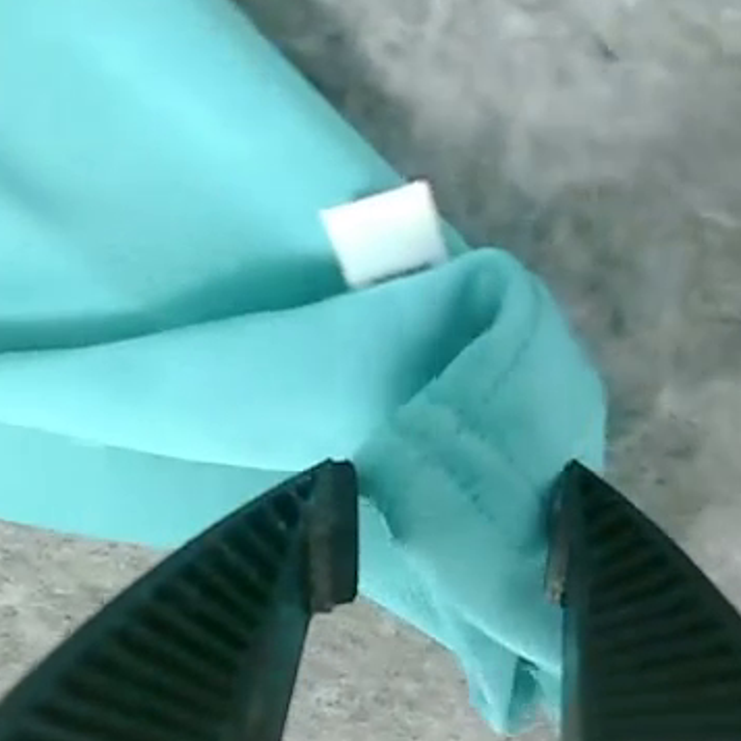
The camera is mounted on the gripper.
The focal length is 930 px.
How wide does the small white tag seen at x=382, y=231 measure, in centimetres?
1.5 centimetres
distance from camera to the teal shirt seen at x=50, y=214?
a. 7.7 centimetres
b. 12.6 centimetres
b. 12.6 centimetres
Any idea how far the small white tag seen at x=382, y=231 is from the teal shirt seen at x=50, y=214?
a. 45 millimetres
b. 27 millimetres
a. 45 millimetres
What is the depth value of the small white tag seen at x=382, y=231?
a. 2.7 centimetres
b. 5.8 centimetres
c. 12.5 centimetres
c. 12.5 centimetres
